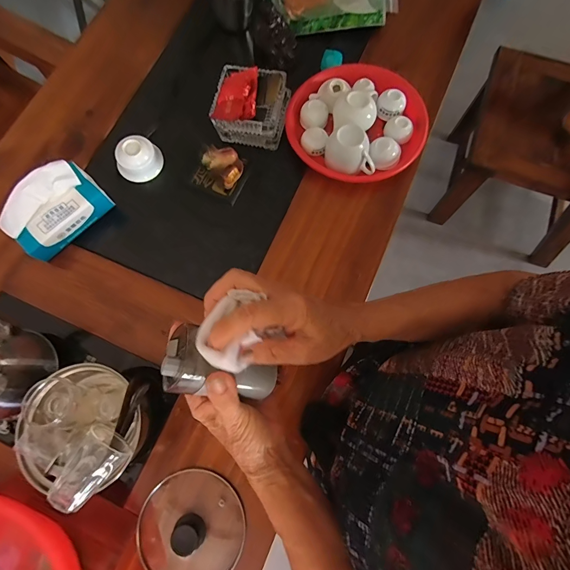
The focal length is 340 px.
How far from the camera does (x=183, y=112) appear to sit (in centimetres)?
65.4

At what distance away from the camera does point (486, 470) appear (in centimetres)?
20.3

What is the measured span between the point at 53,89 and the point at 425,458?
2.880 ft

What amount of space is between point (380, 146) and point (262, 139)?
0.703ft

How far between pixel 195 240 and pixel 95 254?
18.3cm

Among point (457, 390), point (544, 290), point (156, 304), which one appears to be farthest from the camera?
point (156, 304)

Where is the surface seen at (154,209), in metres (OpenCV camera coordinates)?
(-0.245, -0.142, 0.634)

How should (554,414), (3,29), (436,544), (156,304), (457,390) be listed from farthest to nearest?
(3,29)
(156,304)
(457,390)
(436,544)
(554,414)

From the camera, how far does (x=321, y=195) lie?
602 mm

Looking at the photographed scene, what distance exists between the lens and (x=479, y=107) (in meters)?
1.189

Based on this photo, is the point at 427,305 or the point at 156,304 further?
the point at 156,304

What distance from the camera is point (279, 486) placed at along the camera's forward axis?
0.979ft

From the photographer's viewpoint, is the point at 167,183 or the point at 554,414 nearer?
the point at 554,414

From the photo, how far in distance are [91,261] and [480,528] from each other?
64.0cm

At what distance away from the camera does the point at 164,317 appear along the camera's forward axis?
0.562 meters

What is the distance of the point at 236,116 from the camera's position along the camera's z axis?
586 mm

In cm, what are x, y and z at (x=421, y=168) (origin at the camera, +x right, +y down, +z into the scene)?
(57.1, -48.5, 140.7)

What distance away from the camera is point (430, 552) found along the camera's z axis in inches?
8.31

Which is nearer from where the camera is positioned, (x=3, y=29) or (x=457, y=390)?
(x=457, y=390)

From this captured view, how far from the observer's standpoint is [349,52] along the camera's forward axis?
73.1 centimetres

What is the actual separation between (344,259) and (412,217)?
0.877 m

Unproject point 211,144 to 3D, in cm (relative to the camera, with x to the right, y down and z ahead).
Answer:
(-14.2, -27.0, 64.7)

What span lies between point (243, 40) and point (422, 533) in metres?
0.910
